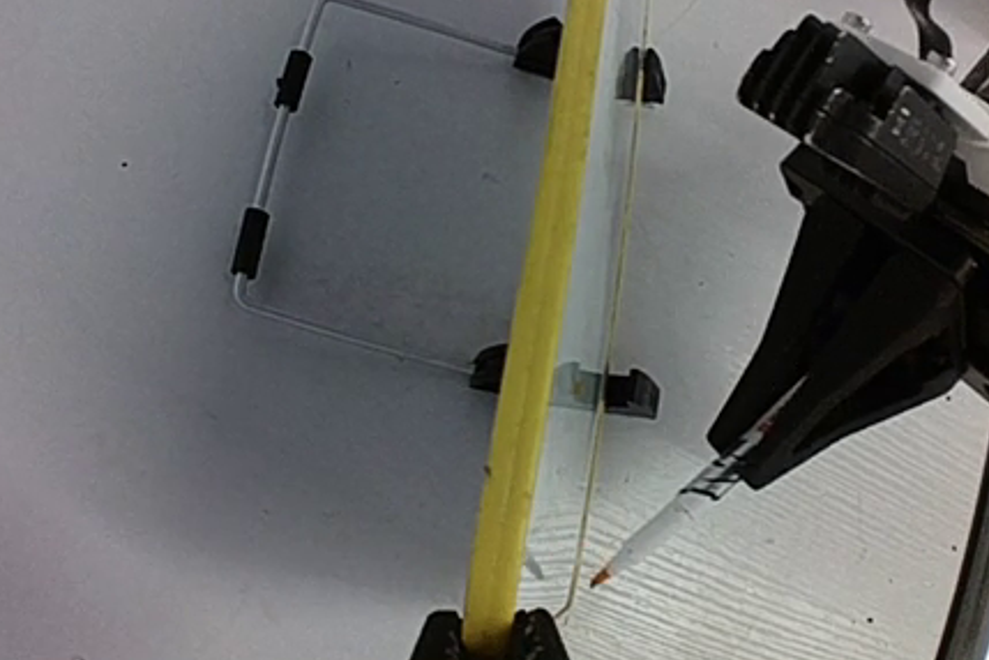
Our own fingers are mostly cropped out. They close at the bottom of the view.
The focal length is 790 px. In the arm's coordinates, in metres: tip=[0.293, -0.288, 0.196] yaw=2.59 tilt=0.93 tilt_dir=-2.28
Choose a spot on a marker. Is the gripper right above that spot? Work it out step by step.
Marker: at (713, 483)
Where the gripper would land: (397, 614)
Error right in the image: about 0.084 m
Error up in the image: about 0.037 m
Image right, in the arm's axes = (cos(yaw), sin(yaw)) = (cos(2.59), sin(2.59)) = (-0.852, 0.524)
Image up, in the arm's axes = (-sin(yaw), cos(yaw)) = (-0.524, -0.852)
Move = error right * image right + error up * image up = 0.084 * (-0.852, 0.524) + 0.037 * (-0.524, -0.852) = (-0.091, 0.012) m
Goal = tip + move = (0.293, -0.288) + (-0.091, 0.012) = (0.202, -0.276) m
Distance to move = sqrt((-0.091)^2 + 0.012^2) = 0.092 m
Lined up (within 0.02 m)? 0.092 >= 0.02, so no
